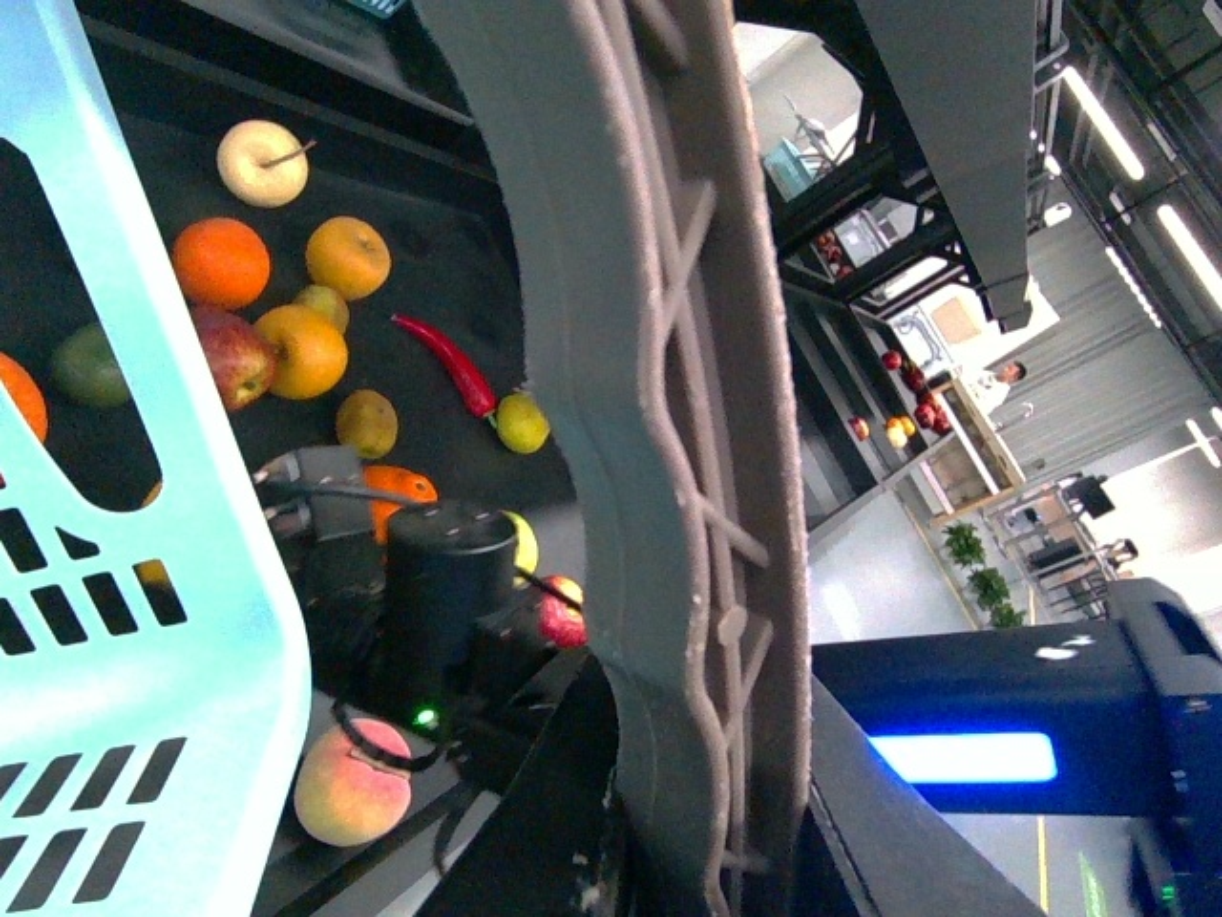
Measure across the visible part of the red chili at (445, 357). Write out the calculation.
True span: about 14.3 cm
Edge pixels: (411, 317), (493, 412)
Apparent span = sqrt((493 - 411)^2 + (412 - 317)^2) = 125 px
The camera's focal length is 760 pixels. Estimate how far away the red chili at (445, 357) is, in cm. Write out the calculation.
Depth = focal length * true span / apparent span = 760 * 14.3 / 125 = 86.9 cm
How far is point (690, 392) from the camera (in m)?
0.062
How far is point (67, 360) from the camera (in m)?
0.503
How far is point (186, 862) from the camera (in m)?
0.194
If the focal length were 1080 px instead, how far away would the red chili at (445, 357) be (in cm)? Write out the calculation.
Depth = focal length * true span / apparent span = 1080 * 14.3 / 125 = 123.6 cm
